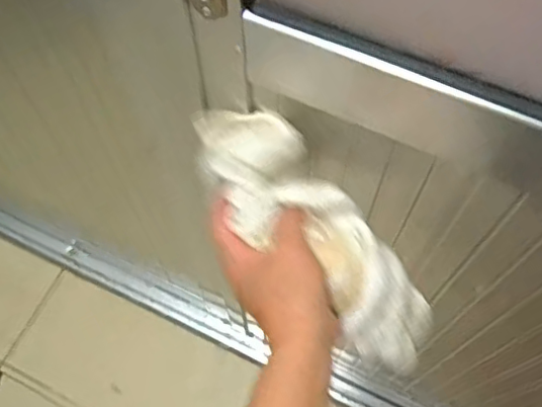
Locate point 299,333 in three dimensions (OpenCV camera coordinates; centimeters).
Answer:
(1.7, 7.8, 36.9)

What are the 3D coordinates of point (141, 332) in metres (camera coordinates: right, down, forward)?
(-0.249, 0.247, 1.176)

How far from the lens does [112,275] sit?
3.969 feet

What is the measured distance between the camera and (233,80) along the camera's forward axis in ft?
1.431

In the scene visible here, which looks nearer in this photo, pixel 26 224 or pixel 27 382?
pixel 27 382

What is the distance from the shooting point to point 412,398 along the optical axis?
111.8 centimetres

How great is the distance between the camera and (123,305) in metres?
1.192

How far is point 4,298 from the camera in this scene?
1.224 meters

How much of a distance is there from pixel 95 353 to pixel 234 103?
0.862 meters

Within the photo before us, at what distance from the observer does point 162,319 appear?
1.197m

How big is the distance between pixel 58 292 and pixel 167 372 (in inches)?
10.81

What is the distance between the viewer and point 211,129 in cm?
44.4

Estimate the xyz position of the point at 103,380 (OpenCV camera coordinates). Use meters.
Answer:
(-0.315, 0.332, 1.152)

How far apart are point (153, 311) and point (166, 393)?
157 mm

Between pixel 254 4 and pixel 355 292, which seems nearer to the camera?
pixel 254 4

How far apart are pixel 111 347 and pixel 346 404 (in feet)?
1.487

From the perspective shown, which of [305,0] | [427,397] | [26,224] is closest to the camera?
[305,0]

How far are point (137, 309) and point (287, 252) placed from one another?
0.862m

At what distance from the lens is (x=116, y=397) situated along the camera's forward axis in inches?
44.65

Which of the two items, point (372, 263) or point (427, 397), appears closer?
point (372, 263)

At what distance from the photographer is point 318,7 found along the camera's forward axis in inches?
13.95

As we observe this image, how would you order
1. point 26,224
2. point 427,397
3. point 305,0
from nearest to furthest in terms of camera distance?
point 305,0
point 427,397
point 26,224

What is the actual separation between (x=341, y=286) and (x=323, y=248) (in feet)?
0.089
